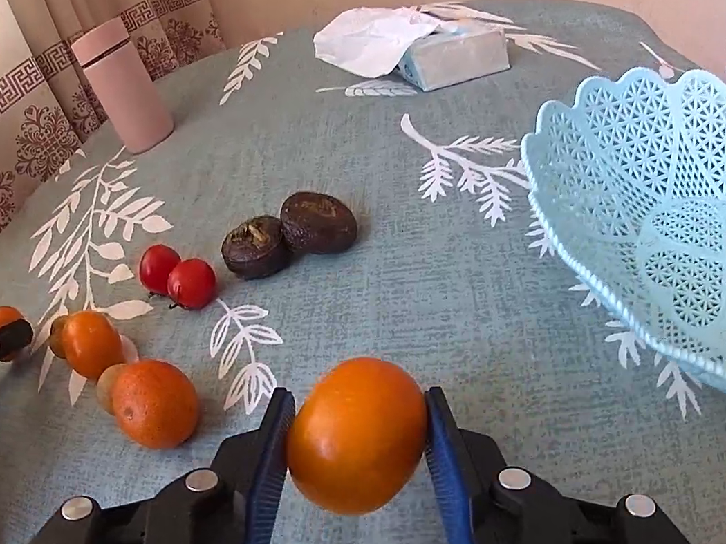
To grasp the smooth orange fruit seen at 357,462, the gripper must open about 32 mm.
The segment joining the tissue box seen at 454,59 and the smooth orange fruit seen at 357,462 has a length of 331 mm.
